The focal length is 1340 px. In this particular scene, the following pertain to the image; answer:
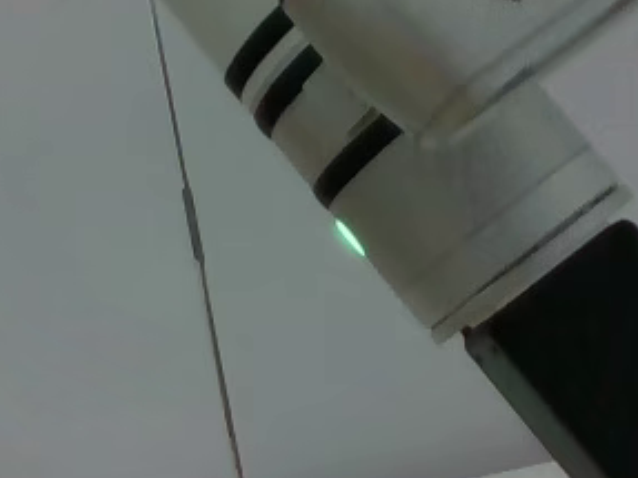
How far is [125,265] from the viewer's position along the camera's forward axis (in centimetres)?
77.2

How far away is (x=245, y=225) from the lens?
0.780 m

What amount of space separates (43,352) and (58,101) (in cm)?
14.6

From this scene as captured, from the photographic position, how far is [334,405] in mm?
804

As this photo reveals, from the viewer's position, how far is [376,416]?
0.809m

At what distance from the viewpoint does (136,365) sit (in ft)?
2.560

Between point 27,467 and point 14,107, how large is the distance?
0.211 metres

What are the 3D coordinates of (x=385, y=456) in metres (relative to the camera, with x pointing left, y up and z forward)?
(-0.040, -0.131, 0.814)

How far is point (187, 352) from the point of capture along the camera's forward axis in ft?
2.573

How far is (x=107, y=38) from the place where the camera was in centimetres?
75.4

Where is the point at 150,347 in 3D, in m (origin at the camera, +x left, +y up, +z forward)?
(0.098, -0.064, 0.780)

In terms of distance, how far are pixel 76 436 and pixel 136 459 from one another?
3.8cm

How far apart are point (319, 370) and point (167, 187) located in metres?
0.141

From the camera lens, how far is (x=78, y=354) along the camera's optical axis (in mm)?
774

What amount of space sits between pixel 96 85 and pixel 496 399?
0.304 meters

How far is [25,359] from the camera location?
0.769 metres

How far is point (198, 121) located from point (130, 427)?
0.607 ft

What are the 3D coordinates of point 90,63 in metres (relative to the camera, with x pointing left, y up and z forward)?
(0.129, 0.099, 0.754)
